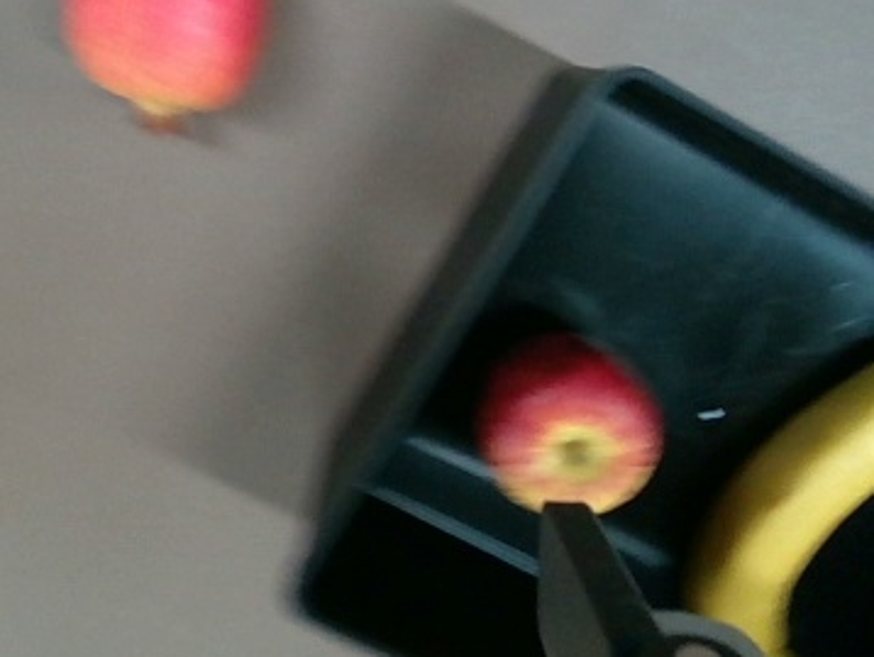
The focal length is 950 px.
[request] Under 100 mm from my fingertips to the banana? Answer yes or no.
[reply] No
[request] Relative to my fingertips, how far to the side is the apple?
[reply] Right: 108 mm
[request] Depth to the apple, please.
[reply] 371 mm
